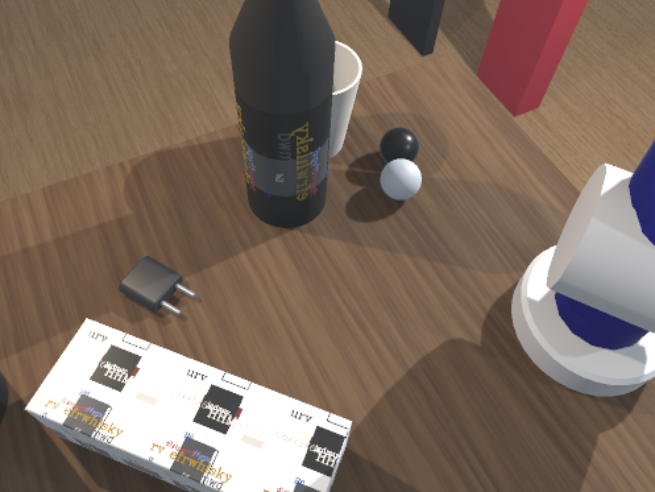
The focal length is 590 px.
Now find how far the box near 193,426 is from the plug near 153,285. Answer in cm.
15.2
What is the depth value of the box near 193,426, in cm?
39.3
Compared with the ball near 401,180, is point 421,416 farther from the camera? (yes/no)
no
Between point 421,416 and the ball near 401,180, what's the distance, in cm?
21.1
